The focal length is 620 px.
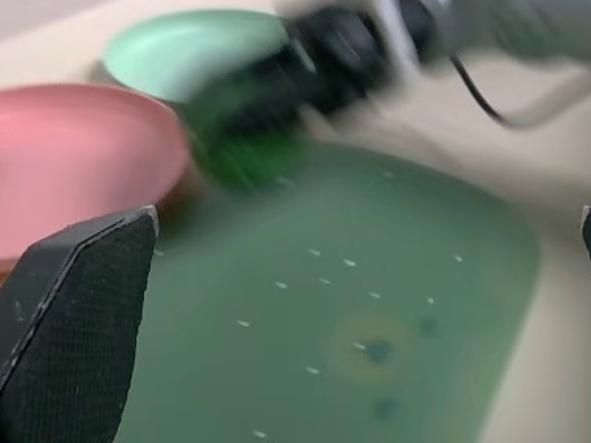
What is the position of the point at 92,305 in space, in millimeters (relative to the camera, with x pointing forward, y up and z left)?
(77, -10, 25)

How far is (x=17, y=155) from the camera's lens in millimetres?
403

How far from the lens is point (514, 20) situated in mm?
331

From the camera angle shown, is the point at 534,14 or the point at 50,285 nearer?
the point at 50,285

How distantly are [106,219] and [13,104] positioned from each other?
393 millimetres

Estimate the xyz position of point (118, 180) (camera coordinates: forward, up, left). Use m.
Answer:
(0.383, 0.026, 0.110)

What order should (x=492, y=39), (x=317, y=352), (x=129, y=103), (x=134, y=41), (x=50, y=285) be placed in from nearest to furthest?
(x=50, y=285)
(x=317, y=352)
(x=492, y=39)
(x=129, y=103)
(x=134, y=41)

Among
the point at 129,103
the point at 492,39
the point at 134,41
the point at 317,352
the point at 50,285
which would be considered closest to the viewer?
the point at 50,285

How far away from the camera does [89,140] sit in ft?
1.377

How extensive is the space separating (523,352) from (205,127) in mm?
192

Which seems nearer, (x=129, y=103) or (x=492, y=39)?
(x=492, y=39)

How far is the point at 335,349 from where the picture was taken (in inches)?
11.39

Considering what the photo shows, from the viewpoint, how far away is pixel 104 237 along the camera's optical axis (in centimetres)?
8.2

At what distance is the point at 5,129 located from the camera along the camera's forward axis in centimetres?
42.3

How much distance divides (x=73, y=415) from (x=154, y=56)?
49.6 cm

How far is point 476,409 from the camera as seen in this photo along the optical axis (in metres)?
0.268

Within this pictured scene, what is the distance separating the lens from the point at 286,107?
311 millimetres

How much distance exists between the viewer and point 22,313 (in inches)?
2.61

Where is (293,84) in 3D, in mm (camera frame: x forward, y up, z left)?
(313, 71, 1)

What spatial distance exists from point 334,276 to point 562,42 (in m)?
0.182

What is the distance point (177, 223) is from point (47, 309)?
286 millimetres

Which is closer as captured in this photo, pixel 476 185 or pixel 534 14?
pixel 534 14

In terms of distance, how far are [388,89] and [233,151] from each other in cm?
9.2
